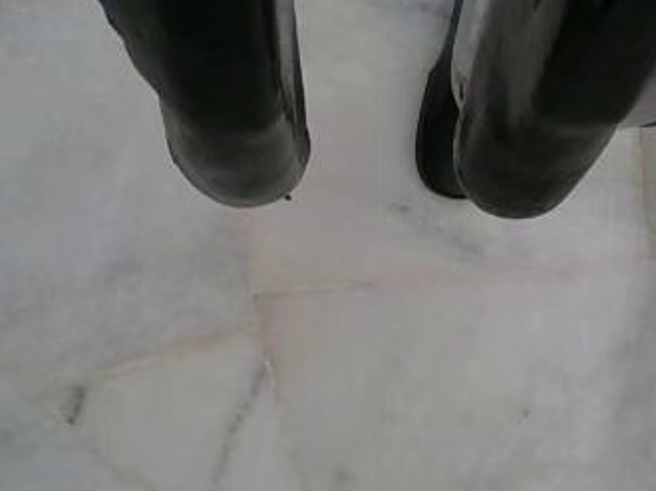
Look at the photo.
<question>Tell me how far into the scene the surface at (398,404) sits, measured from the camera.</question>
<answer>~63.7cm</answer>
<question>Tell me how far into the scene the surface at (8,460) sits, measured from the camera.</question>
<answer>~66.2cm</answer>
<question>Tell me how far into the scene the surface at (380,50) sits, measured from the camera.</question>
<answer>~59.5cm</answer>
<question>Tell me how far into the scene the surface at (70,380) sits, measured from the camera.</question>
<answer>~65.1cm</answer>
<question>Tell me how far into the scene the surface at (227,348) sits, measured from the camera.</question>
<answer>~63.9cm</answer>
